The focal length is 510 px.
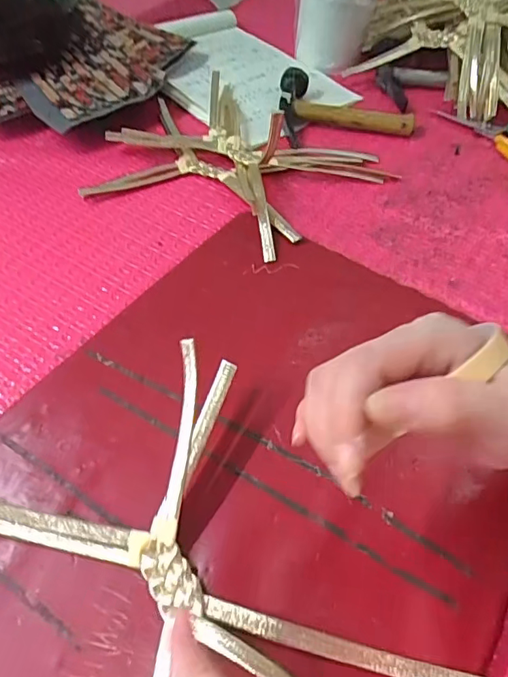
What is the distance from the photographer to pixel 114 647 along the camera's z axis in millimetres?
255

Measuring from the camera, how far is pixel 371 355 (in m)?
0.183

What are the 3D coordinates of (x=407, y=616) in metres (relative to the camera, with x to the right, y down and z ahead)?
(0.079, 0.144, 0.266)

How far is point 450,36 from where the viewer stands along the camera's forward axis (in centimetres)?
61.0

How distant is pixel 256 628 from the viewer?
0.256m

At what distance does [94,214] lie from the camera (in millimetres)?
498

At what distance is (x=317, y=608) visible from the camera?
0.884 ft

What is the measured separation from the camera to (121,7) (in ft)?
2.989

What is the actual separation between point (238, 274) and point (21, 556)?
25.3 cm

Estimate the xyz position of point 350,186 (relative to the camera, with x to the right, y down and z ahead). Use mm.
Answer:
(99, -156, 526)

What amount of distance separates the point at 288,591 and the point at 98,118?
0.516 metres

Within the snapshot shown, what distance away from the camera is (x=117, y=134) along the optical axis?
542mm

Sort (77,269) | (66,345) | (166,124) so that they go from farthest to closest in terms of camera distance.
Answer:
(166,124) → (77,269) → (66,345)

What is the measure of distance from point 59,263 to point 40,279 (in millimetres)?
23

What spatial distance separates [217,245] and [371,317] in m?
0.144

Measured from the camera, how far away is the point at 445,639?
0.258 meters

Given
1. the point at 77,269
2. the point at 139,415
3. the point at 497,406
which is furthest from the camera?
the point at 77,269

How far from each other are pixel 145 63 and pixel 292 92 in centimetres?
17.9

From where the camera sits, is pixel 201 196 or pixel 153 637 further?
pixel 201 196

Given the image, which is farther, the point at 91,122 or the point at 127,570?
the point at 91,122

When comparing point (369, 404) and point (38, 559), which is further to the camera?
point (38, 559)

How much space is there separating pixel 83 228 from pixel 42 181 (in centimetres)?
9.5

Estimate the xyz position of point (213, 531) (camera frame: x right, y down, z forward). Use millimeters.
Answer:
(-24, 112, 299)
